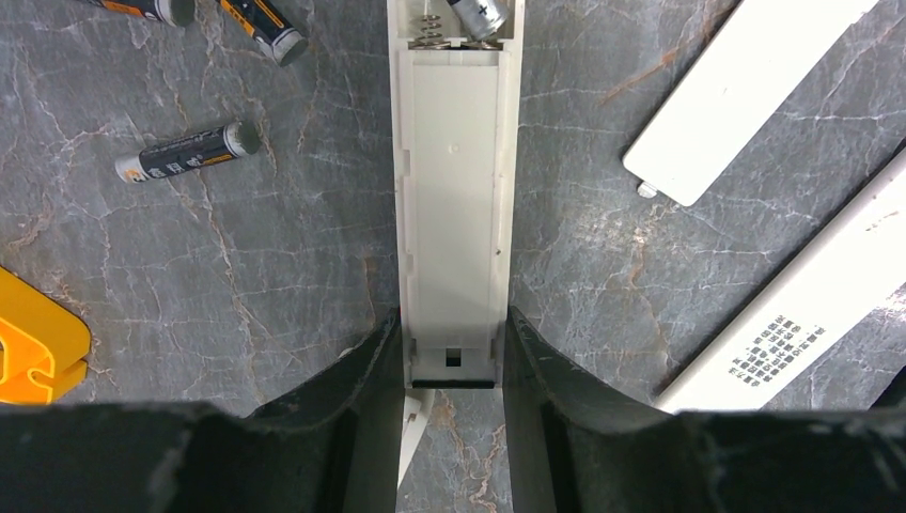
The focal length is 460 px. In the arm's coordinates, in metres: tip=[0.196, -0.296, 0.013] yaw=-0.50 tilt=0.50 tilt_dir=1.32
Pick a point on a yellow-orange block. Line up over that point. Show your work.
Yellow-orange block: at (45, 337)
Spot straight below the gripper: (454, 315)
Offset right in the image ≈ -0.141 m
Offset up in the image ≈ -0.011 m
Image right, in the arm's axes = (cos(yaw), sin(yaw)) = (cos(-0.50), sin(-0.50)) = (0.878, -0.479)
Image up, in the arm's axes = (-sin(yaw), cos(yaw)) = (0.479, 0.878)
Move = offset right × image right + offset up × image up = -0.141 × (0.878, -0.479) + (-0.011) × (0.479, 0.878) = (-0.129, 0.058) m
New position = tip + move = (0.196, -0.296) + (-0.129, 0.058) = (0.067, -0.238) m
Distance to move = √((-0.129)² + 0.058²) = 0.141 m
Lined up to begin with (within 0.02 m)? 0.141 ≥ 0.02, so no
